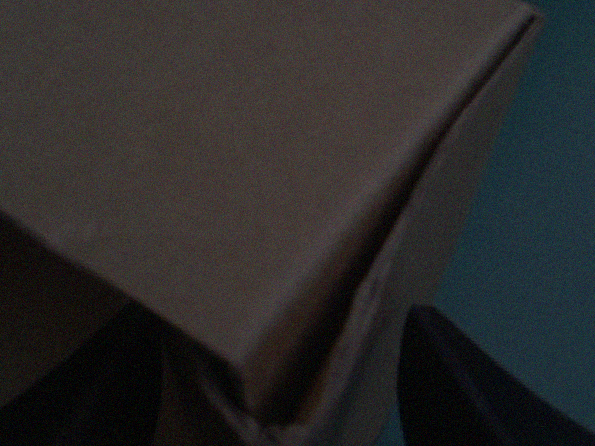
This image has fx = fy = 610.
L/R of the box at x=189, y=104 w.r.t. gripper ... left
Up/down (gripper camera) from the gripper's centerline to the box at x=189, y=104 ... up
